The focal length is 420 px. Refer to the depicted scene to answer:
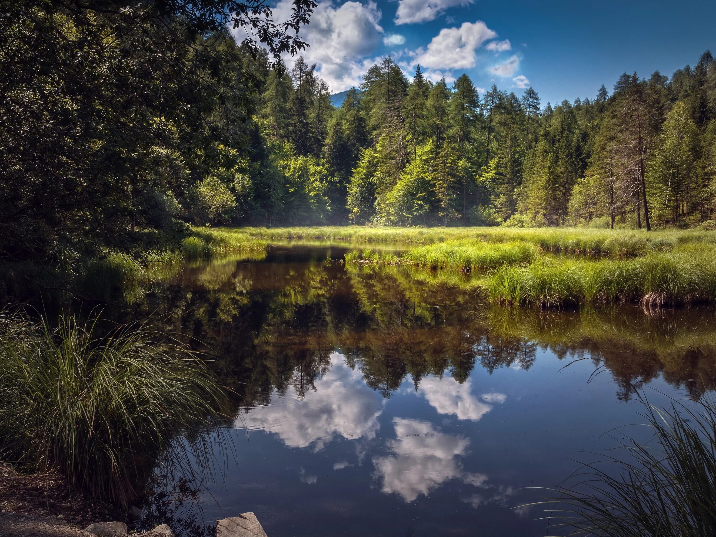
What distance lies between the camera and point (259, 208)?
46642 millimetres

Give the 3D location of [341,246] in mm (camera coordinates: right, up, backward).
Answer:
(-1228, 1690, -31667)

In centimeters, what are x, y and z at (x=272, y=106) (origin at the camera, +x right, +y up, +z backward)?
(-1195, 2252, -5842)

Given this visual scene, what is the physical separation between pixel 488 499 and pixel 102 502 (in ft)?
9.48

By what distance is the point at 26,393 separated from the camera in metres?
3.29

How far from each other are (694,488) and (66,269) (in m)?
9.45

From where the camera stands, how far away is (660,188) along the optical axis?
38182mm

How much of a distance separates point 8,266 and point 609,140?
1874 inches

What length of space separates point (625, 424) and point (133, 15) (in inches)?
284

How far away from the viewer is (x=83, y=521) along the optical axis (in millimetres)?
2578

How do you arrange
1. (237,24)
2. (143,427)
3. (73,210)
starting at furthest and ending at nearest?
1. (73,210)
2. (237,24)
3. (143,427)

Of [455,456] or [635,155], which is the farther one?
[635,155]

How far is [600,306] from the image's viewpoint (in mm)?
10025

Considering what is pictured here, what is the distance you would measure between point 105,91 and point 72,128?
2.32 ft

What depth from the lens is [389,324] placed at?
357 inches

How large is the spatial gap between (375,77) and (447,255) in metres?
56.6

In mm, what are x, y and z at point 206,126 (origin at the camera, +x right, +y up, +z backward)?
(-2203, 2061, -6073)

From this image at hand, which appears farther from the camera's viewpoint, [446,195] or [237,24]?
[446,195]

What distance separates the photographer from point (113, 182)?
268 inches

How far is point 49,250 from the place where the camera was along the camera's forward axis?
6.67 m

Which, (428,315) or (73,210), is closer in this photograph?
(73,210)

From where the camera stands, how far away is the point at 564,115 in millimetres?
64766

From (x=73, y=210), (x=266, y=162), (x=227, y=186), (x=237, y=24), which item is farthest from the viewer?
(x=266, y=162)
